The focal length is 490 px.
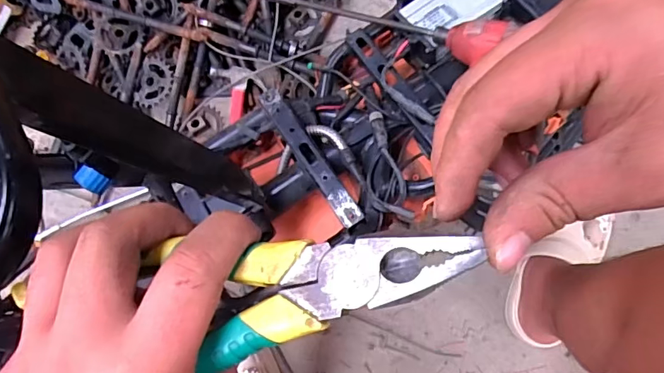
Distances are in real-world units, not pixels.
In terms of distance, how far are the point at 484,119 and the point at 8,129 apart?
0.201 metres

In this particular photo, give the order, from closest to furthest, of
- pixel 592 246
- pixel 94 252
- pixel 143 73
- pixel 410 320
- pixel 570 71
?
1. pixel 570 71
2. pixel 94 252
3. pixel 592 246
4. pixel 410 320
5. pixel 143 73

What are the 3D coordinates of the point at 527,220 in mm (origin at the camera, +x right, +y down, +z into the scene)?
(66, 12, 166)

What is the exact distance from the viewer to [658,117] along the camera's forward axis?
0.464ft

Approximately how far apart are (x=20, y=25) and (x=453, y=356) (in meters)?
1.085

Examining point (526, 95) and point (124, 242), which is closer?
point (526, 95)

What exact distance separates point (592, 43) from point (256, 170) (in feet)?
1.715

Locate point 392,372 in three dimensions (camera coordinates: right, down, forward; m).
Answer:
(0.095, 0.293, 0.766)

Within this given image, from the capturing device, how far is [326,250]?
0.186 m

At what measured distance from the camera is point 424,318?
78.2 centimetres

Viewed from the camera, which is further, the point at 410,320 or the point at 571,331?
the point at 410,320

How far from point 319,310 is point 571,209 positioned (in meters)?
0.095

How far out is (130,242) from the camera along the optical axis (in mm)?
185

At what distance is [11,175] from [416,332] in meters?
0.674

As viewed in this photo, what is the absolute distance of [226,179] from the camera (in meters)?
0.461

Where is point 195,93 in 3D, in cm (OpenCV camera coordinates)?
(-25.0, -17.0, 90.6)

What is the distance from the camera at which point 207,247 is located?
0.177 meters

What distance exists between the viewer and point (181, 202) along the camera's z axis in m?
0.534

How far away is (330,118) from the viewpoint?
574 mm

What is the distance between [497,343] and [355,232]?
0.373 m

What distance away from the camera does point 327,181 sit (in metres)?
0.519

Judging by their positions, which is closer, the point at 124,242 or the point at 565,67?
the point at 565,67

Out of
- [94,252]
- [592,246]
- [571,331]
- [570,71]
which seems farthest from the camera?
[592,246]
